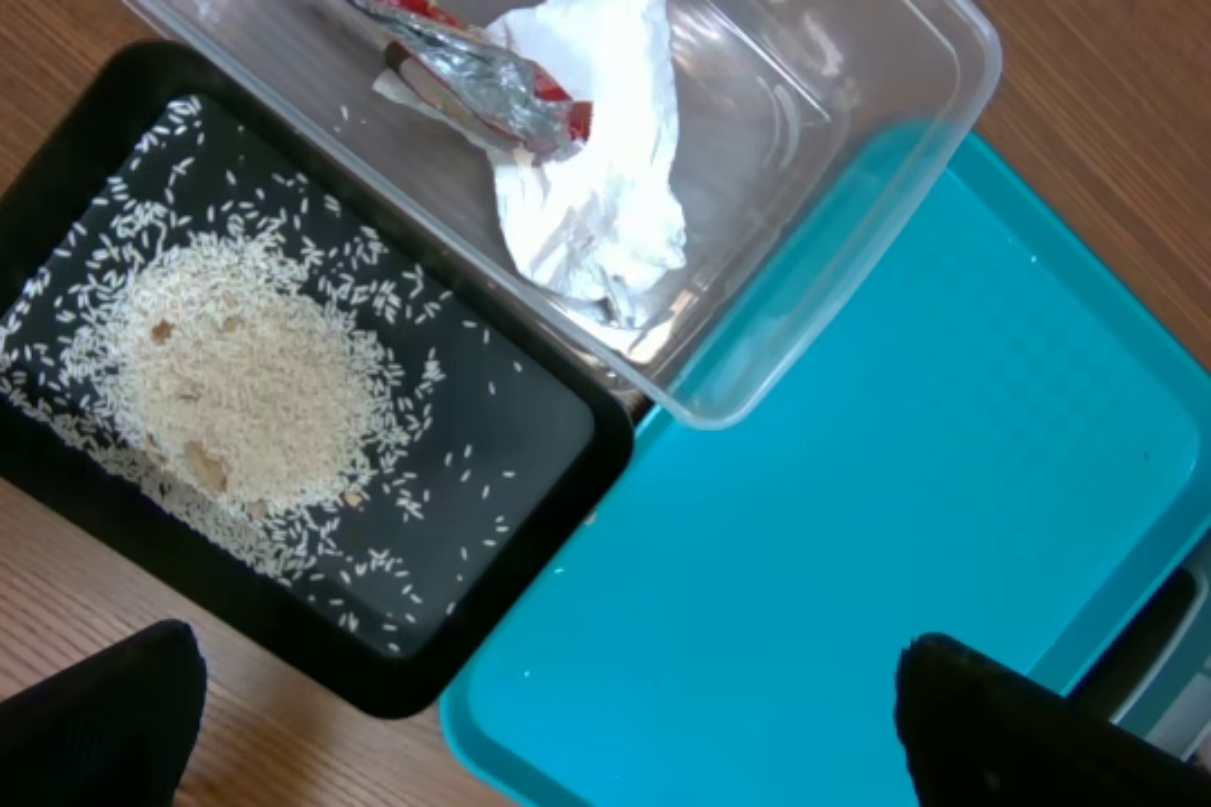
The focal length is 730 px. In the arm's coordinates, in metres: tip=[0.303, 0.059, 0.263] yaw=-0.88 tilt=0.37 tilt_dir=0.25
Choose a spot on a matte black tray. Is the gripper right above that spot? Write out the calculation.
Matte black tray: at (155, 75)
Spot straight below the gripper: (464, 405)
Gap right in the picture ≈ -0.133 m
Gap up in the picture ≈ 0.148 m
Picture right, in the arm's axes = (cos(yaw), sin(yaw)) = (cos(-0.88), sin(-0.88)) = (0.637, -0.771)
Picture up, in the arm's axes = (-sin(yaw), cos(yaw)) = (0.771, 0.637)
Move = gap right × picture right + gap up × picture up = -0.133 × (0.637, -0.771) + 0.148 × (0.771, 0.637) = (0.029, 0.197) m
Target = tip + move = (0.303, 0.059) + (0.029, 0.197) = (0.332, 0.256) m
Length of the move = √(0.029² + 0.197²) = 0.199 m
Lined up (within 0.02 m)? 0.199 ≥ 0.02, so no
